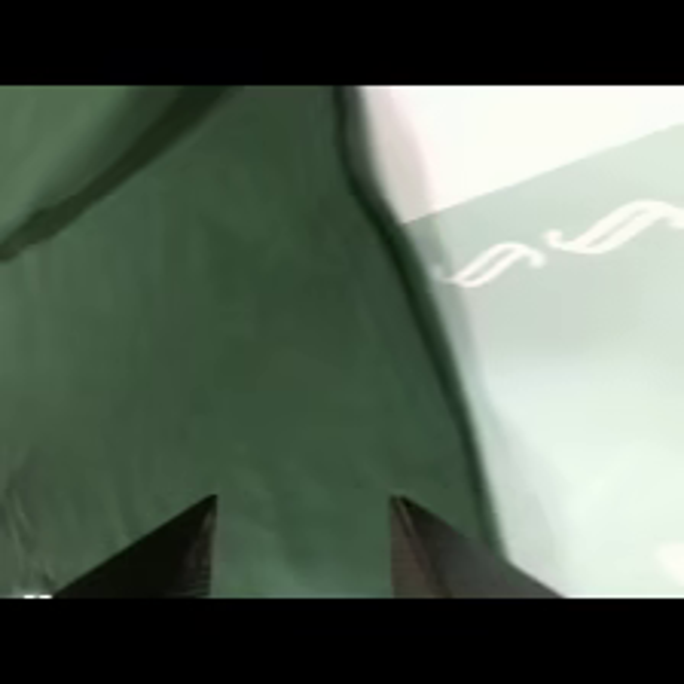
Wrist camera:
Depth reading at the spot at pixel (50, 508) in inches? Return JSON.
=> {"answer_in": 17.0}
Depth reading at the spot at pixel (471, 105) in inches? Return JSON.
=> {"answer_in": 7.5}
Depth reading at the spot at pixel (206, 215) in inches? Return JSON.
=> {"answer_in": 10.6}
Depth reading at the spot at pixel (32, 215) in inches? Return JSON.
=> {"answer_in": 13.8}
Depth reading at the spot at pixel (236, 563) in inches? Return JSON.
=> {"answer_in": 12.7}
Depth reading at the spot at pixel (407, 511) in inches? Return JSON.
=> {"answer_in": 7.1}
What's the depth of the spot at pixel (435, 160) in this frame in inches? Return JSON.
=> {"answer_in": 8.0}
Q: distance between the spot at pixel (50, 508) and the spot at pixel (435, 160) in inches? Return JSON.
=> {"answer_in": 13.0}
